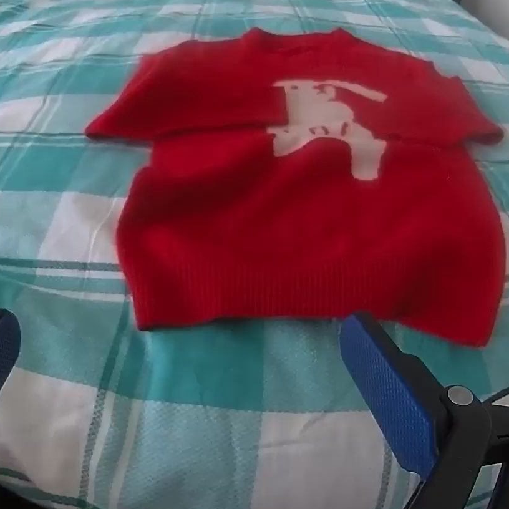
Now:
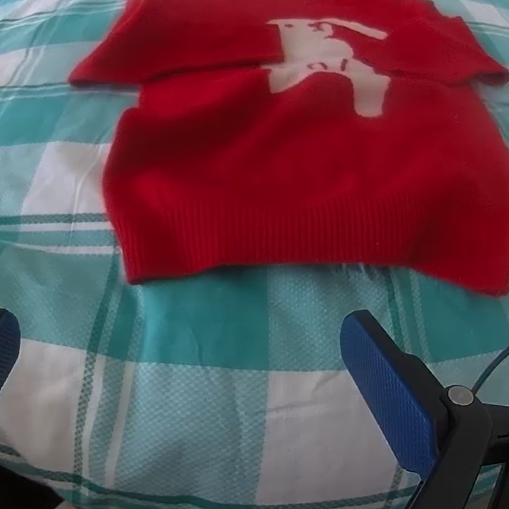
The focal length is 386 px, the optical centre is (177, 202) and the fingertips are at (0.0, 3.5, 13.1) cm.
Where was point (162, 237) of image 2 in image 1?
[170, 289]
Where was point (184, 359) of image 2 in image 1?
[187, 399]
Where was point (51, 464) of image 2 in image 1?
[59, 489]
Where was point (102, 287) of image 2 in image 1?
[113, 331]
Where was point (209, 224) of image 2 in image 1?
[213, 280]
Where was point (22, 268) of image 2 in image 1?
[38, 310]
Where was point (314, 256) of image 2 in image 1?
[308, 311]
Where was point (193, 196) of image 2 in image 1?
[200, 253]
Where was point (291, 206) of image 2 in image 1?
[289, 266]
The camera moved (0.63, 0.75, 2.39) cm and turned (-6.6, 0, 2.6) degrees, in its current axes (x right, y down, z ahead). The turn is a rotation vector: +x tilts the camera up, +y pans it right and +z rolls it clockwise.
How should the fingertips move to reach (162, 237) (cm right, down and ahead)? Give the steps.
Same point in image 1: (170, 289)
Lens distortion: small
Without the rotation = (170, 289) rotated by (6.6, 0, -2.6) degrees = (173, 243)
Shift in x = 173 - 162 = 11 px
Pixels from centre = 173 - 177 = -4 px
Depth = (focal length · move right - pixels from centre · move ahead) / shift = (386 · 0.63 - (-4) · 2.39) / 11 = (243.18 - (-9.56)) / 11 = 252.74 / 11 = 23.0 cm
Right of the camera = (x - centre x) · depth / focal length = (162 - 177) · 23.0 / 386 = -0.9 cm
Down from the camera = (y - centre y) · depth / focal length = (237 - 202) · 23.0 / 386 = 2.1 cm
Offset = (right, down, depth) - fingertips = (-0.9, 2.1, 23.0) - (0.0, 3.5, 13.1) = (-0.9, -1.4, 9.9) cm
Is that point where the fingertips would close? no
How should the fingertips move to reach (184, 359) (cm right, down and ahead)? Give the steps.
Same point in image 1: (187, 399)
Lens distortion: too large to triangulate
Estimated depth ≈ 18.8 cm
Right of the camera ≈ 0.4 cm
Down from the camera ≈ 8.1 cm
Offset = (right, down, depth) - fingertips = (0.4, 8.1, 18.8) - (0.0, 3.5, 13.1) = (0.4, 4.6, 5.7) cm
Is that point where the fingertips would close? no
